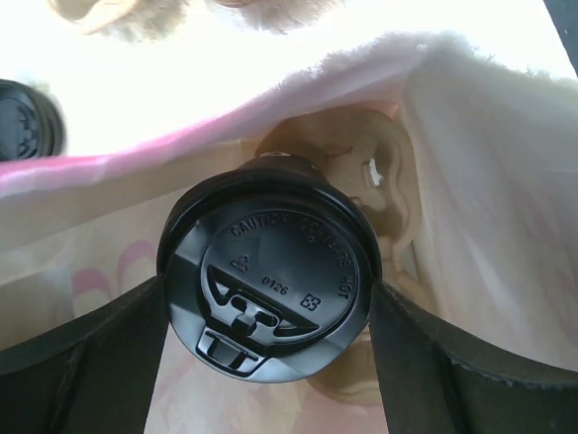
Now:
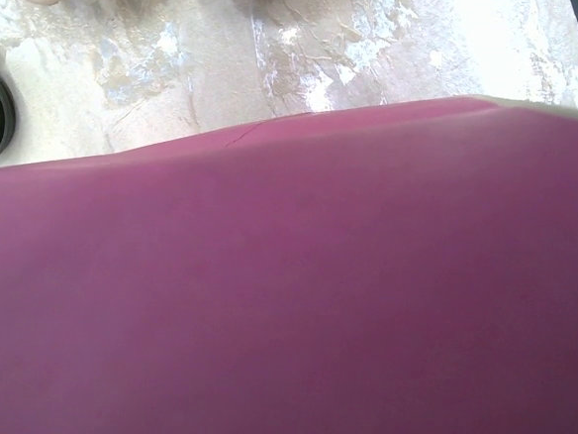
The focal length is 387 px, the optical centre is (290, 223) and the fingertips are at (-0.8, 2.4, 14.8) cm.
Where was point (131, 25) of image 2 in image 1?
[156, 44]
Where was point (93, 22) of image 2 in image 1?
[124, 43]
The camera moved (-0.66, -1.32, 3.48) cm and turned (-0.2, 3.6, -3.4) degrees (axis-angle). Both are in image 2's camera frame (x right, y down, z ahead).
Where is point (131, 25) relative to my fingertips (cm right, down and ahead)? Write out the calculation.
Match in image 1: (156, 44)
Lens distortion: small
Without the rotation = (156, 44) rotated by (0.2, -3.6, 3.4) degrees = (139, 30)
Disparity in x = 139 − 131 = 8 px, too small to triangulate
Estimated depth ≈ 27.7 cm
Right of the camera ≈ -11.6 cm
Down from the camera ≈ -14.3 cm
From the fingertips = (right, down, depth) − fingertips = (-11.6, -14.3, 27.7) − (-0.8, 2.4, 14.8) = (-10.8, -16.7, 12.9) cm
Between the fingers? no
